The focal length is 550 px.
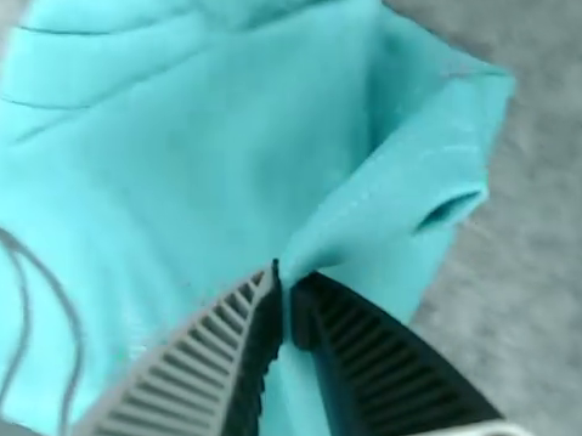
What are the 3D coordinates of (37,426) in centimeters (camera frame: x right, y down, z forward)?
(-7.9, 6.5, 18.0)

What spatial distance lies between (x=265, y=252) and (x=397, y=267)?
0.039 meters

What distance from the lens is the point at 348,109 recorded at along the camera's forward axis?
0.494 feet

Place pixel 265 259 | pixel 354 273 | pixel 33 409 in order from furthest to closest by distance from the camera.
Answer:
1. pixel 33 409
2. pixel 265 259
3. pixel 354 273

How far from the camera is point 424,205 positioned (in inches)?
5.26

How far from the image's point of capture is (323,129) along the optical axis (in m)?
0.153

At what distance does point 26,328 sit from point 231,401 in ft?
0.381

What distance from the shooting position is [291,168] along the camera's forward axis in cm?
15.7

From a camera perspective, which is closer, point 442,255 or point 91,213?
point 442,255

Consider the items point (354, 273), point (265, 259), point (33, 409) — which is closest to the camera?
point (354, 273)

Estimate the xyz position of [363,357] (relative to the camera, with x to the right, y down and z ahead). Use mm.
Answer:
(13, 25, 97)

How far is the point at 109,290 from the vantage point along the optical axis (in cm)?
17.4

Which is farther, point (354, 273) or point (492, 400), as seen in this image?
point (492, 400)

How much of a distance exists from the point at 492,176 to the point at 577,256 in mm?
33

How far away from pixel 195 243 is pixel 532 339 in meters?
0.102

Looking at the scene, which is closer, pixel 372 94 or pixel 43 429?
pixel 372 94

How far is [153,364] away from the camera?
9.6 cm

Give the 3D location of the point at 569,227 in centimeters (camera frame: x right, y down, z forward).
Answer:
(7.9, 0.3, 15.4)

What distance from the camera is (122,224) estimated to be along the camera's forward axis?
16.8 cm

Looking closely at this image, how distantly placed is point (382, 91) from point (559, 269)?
72mm

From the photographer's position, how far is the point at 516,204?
6.11 inches

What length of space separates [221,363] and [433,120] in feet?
0.248

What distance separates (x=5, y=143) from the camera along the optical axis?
0.567 feet
